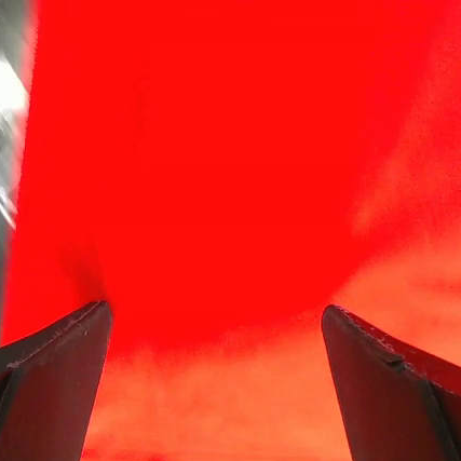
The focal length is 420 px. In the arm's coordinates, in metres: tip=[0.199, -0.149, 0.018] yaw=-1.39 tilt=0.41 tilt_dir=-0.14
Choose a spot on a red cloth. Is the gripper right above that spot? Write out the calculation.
Red cloth: at (242, 166)
Spot straight below the gripper: (212, 302)
Gap right in the picture ≈ 0.009 m
Gap up in the picture ≈ 0.051 m
Picture right, in the arm's axes = (cos(yaw), sin(yaw)) = (cos(-1.39), sin(-1.39)) = (0.180, -0.984)
Picture up, in the arm's axes = (-sin(yaw), cos(yaw)) = (0.984, 0.180)
Move = gap right · picture right + gap up · picture up = 0.009 · (0.180, -0.984) + 0.051 · (0.984, 0.180) = (0.052, 0.000) m
Goal = tip + move = (0.199, -0.149) + (0.052, 0.000) = (0.251, -0.149) m
Distance to move = √(0.052² + 0.000²) = 0.052 m
Lined up (within 0.02 m)? 0.052 ≥ 0.02, so no
